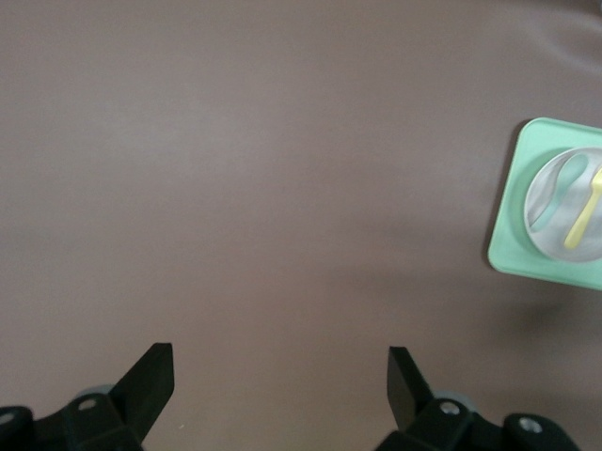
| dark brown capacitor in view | N |
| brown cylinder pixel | not in the image |
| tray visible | Y |
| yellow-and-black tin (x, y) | no yellow-and-black tin visible |
